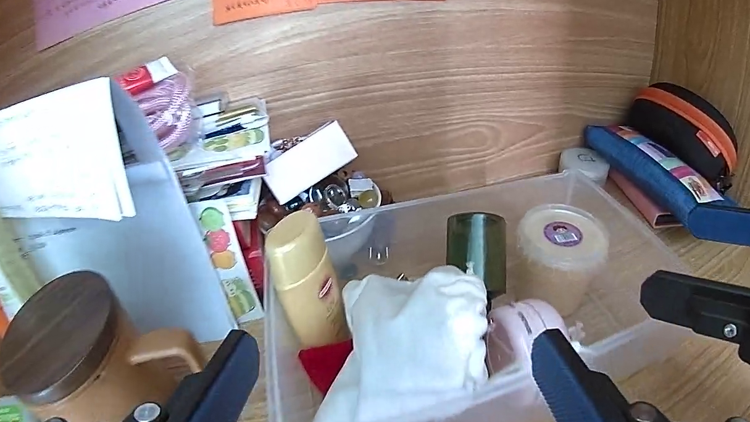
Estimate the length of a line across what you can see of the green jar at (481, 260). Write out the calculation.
Actual span ≈ 4.1 cm
Edge pixels: (445, 260), (506, 260)
Span in the image = 506 − 445 = 61 px
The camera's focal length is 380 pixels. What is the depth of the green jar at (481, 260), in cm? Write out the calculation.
Distance from the camera = focal length × actual span ÷ span in the image = 380 × 4.1 ÷ 61 = 25.5 cm
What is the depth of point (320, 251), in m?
0.211
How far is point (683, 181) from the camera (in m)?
0.310
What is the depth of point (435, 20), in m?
0.315
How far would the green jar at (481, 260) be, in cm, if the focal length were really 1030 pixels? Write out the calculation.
Distance from the camera = focal length × actual span ÷ span in the image = 1030 × 4.1 ÷ 61 = 69.2 cm
